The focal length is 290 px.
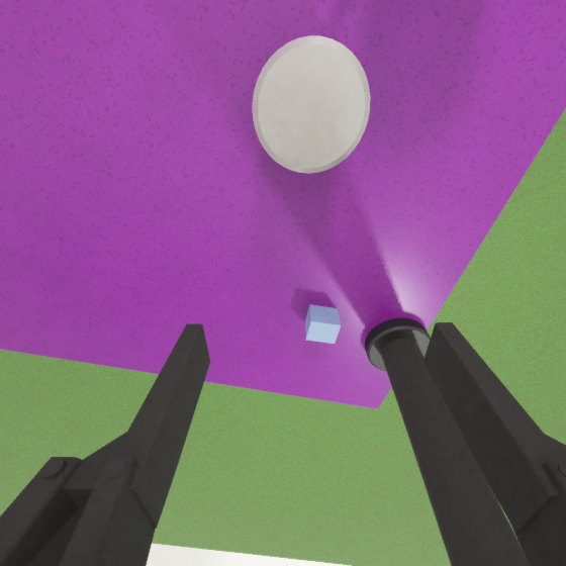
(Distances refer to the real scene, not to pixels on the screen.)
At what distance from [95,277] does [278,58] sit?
1.138 ft

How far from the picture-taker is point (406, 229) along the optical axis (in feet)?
1.090

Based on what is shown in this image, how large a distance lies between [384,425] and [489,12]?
2169 mm

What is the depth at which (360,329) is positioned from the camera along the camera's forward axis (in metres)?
0.414

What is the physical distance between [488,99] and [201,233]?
315mm

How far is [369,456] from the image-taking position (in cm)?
218.7

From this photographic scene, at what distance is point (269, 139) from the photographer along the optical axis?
0.617 ft

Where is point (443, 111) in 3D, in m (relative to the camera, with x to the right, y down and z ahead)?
(0.150, -0.160, 0.270)

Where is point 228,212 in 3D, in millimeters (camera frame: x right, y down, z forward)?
(-61, -80, 328)

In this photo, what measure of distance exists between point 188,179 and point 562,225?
1.551 meters

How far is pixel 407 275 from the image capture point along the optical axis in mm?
364

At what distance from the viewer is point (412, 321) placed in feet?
1.297

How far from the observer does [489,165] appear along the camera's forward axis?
29.3 cm

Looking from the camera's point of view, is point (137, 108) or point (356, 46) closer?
point (356, 46)

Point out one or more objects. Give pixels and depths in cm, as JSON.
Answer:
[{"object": "block", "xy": [321, 323], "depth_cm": 36.4}, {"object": "can", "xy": [310, 104], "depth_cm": 17.7}]

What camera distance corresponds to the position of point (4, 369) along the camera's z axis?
1.788 metres

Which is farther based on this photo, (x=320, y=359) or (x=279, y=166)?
(x=320, y=359)

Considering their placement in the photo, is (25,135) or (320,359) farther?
(320,359)
